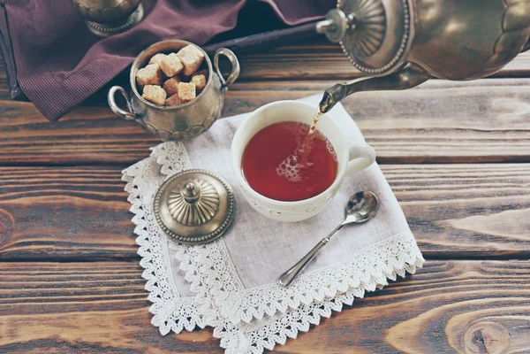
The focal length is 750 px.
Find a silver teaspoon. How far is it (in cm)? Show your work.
Position in the image: (353, 216)
Edges: (280, 284), (374, 195)
Size in pixels = sqrt((374 - 280)^2 + (284 - 195)^2) = 129 px
Physical size: about 11.7 cm
Distance from the camera = focal length * physical size / size in pixels = 750 * 11.7 / 129 = 68.0 cm
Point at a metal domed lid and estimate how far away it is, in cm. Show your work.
Position in the image: (194, 206)
Edges: (155, 210), (234, 203)
Size in pixels = sqrt((234 - 155)^2 + (210 - 203)^2) = 79 px
Physical size: about 7.2 cm
Distance from the camera = focal length * physical size / size in pixels = 750 * 7.2 / 79 = 68.4 cm
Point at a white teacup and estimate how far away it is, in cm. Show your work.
Position in the image: (326, 127)
Edges: (230, 152), (368, 165)
Size in pixels = sqrt((368 - 230)^2 + (165 - 152)^2) = 139 px
Physical size: about 11.8 cm
Distance from the camera = focal length * physical size / size in pixels = 750 * 11.8 / 139 = 63.7 cm
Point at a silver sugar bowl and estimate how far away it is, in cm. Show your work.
Position in the image: (182, 113)
Edges: (114, 112), (238, 74)
Size in pixels = sqrt((238 - 114)^2 + (112 - 74)^2) = 130 px
Physical size: about 11.8 cm
Distance from the camera = focal length * physical size / size in pixels = 750 * 11.8 / 130 = 68.1 cm
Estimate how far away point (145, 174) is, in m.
0.703
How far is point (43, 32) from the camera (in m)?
0.738
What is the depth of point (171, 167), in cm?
70.6
